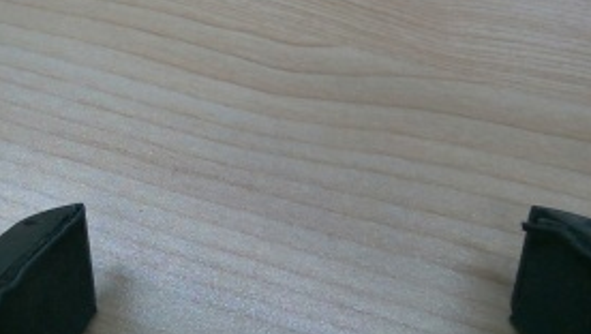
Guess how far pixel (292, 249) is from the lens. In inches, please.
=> 4.1 inches
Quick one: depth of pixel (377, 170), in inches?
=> 4.5 inches
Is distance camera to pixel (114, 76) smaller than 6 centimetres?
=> no
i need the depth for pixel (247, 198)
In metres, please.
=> 0.109 metres
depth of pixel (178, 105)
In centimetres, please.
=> 12.1 centimetres
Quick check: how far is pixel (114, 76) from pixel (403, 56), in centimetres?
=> 8.0 centimetres
